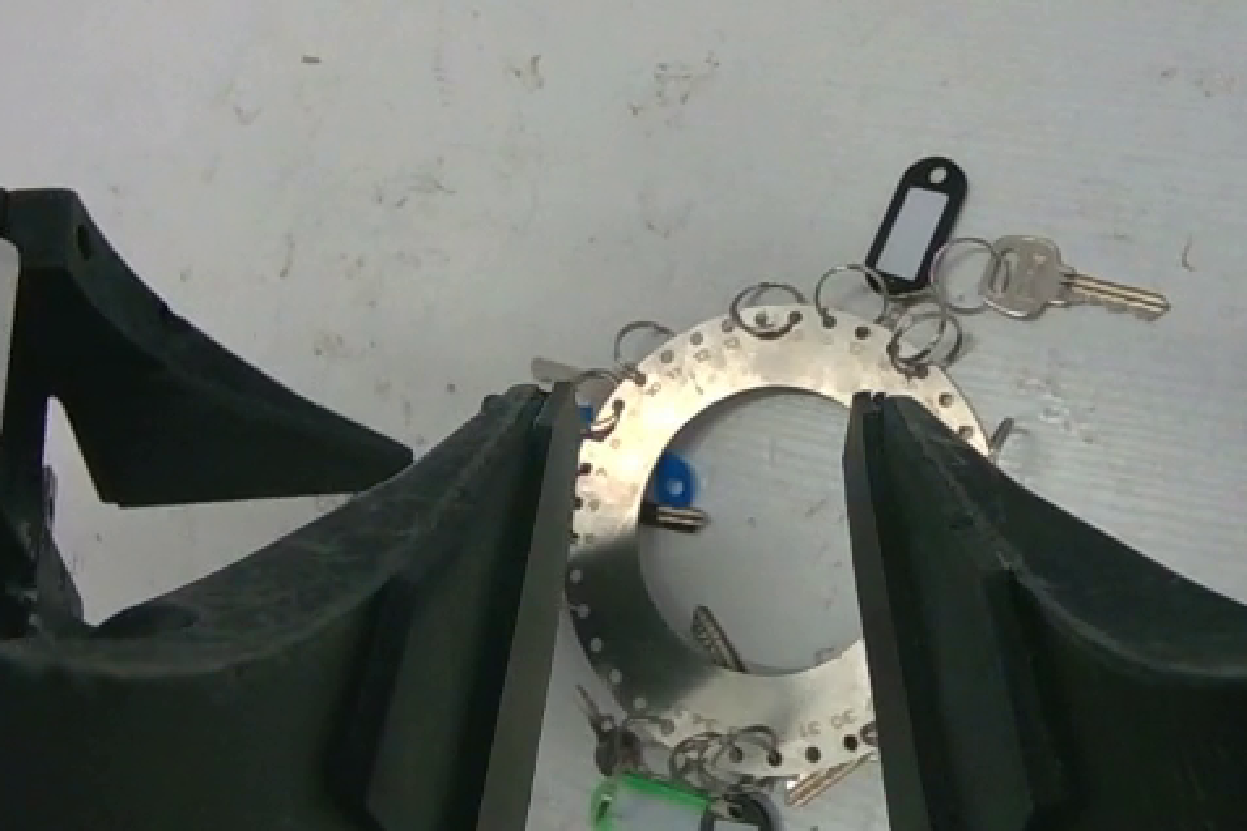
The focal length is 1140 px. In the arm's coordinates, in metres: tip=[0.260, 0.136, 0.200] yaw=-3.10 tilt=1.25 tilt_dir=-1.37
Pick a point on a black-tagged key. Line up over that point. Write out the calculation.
Black-tagged key: at (911, 228)
Spot straight below the gripper: (1020, 549)
Offset right in the image ≈ -0.026 m
Offset up in the image ≈ 0.100 m
Image right, in the arm's axes = (cos(yaw), sin(yaw)) = (cos(-3.10), sin(-3.10)) = (-0.999, -0.042)
Image up, in the arm's axes = (-sin(yaw), cos(yaw)) = (0.042, -0.999)
Move = offset right × image right + offset up × image up = -0.026 × (-0.999, -0.042) + 0.100 × (0.042, -0.999) = (0.030, -0.099) m
New position = tip + move = (0.260, 0.136) + (0.030, -0.099) = (0.290, 0.037) m
Length of the move = √(0.030² + (-0.099)²) = 0.103 m
Lined up before the move (within 0.02 m)? 0.103 ≥ 0.02, so no
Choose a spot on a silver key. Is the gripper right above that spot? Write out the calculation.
Silver key: at (1054, 280)
Spot straight below the gripper: (1020, 549)
Offset right in the image ≈ 0.016 m
Offset up in the image ≈ 0.077 m
Image right, in the arm's axes = (cos(yaw), sin(yaw)) = (cos(-3.10), sin(-3.10)) = (-0.999, -0.042)
Image up, in the arm's axes = (-sin(yaw), cos(yaw)) = (0.042, -0.999)
Move = offset right × image right + offset up × image up = 0.016 × (-0.999, -0.042) + 0.077 × (0.042, -0.999) = (-0.013, -0.078) m
New position = tip + move = (0.260, 0.136) + (-0.013, -0.078) = (0.247, 0.058) m
Length of the move = √((-0.013)² + (-0.078)²) = 0.079 m
Lined up (within 0.02 m)? 0.079 ≥ 0.02, so no
